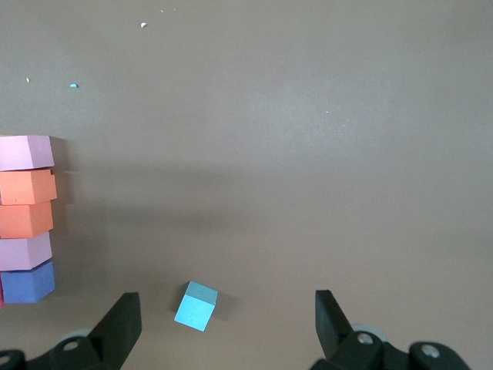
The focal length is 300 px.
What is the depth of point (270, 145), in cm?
57.3
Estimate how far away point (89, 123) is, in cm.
56.9
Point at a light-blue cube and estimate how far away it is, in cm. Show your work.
Position in the image: (197, 304)
Edges: (182, 300), (211, 312)
Size in the image = √((211 - 182)² + (312 - 300)²) = 31 px
True size ≈ 6.1 cm
Distance from the camera = focal length · true size / size in the image = 300 · 6.1 / 31 = 59.0 cm
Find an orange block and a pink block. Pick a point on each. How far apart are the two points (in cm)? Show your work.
Orange block: pixel (33, 186), depth ≈ 52.6 cm
Pink block: pixel (19, 253), depth ≈ 54.0 cm
Gap in the image plane ≈ 12.7 cm
Depth gap = 54.0 - 52.6 = 1.4 cm
Distance = √(gap in the image plane² + depth gap²) = √(12.7² + 1.4²) = 12.8 cm
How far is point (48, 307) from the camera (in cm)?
62.3
